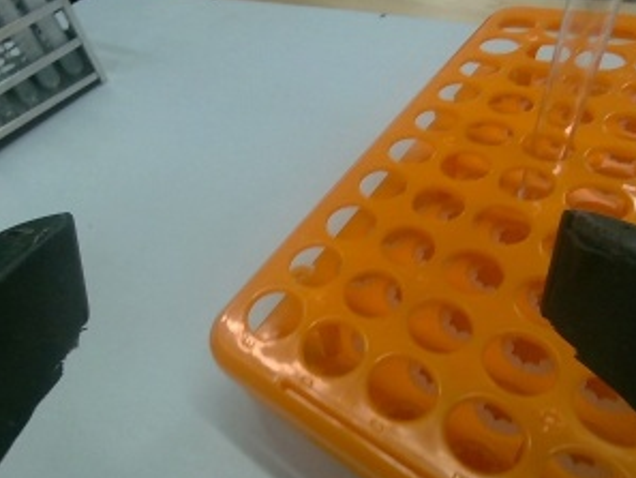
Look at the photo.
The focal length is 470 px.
the spot at pixel x=347, y=153-the spot at pixel x=270, y=277 closer to camera: the spot at pixel x=270, y=277
depth of the spot at pixel x=50, y=228: 0.08 m
nearest pick (the spot at pixel x=58, y=309, the spot at pixel x=290, y=438): the spot at pixel x=58, y=309
distance camera to the spot at pixel x=549, y=333: 0.13 m
Euclidean the spot at pixel x=208, y=258–the spot at pixel x=347, y=153: 0.10 m
the spot at pixel x=208, y=258 depth estimate: 0.23 m
dist the spot at pixel x=58, y=309 to the spot at pixel x=270, y=277: 0.09 m
